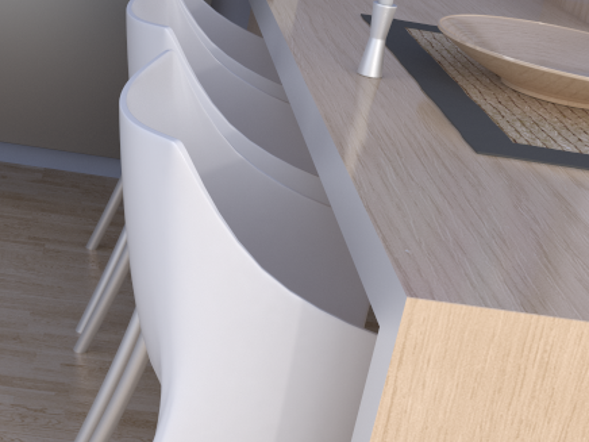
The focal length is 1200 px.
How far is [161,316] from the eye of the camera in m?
1.40

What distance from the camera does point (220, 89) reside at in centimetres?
231

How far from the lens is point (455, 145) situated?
1.78m

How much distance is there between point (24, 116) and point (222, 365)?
7.10 ft

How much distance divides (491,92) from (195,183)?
989 mm

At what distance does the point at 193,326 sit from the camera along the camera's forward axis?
1.37 meters

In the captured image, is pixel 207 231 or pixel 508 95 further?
pixel 508 95

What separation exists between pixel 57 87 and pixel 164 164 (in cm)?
214

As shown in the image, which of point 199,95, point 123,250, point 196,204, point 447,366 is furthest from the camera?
point 123,250

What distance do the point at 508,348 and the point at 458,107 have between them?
32.7 inches

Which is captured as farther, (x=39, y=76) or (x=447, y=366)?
(x=39, y=76)

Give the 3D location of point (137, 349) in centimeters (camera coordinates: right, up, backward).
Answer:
(-24, -20, -183)

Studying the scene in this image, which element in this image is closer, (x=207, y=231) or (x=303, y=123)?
(x=207, y=231)

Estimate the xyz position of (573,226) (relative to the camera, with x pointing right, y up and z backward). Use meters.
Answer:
(0.35, -0.01, -1.52)

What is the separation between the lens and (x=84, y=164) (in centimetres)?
354

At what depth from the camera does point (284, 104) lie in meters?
2.33

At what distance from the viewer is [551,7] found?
3.34 meters

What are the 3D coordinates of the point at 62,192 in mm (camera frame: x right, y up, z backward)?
(-653, 80, -3358)

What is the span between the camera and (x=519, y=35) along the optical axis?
2.43 metres

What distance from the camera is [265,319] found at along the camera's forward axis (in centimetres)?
136

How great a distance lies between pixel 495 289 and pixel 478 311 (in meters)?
0.06

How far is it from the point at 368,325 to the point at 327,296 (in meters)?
1.08

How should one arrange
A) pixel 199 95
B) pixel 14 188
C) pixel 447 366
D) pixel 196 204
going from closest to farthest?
1. pixel 447 366
2. pixel 196 204
3. pixel 199 95
4. pixel 14 188
